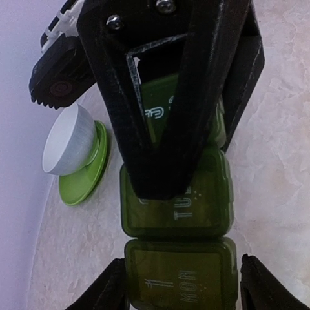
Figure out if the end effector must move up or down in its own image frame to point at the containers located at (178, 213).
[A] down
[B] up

B

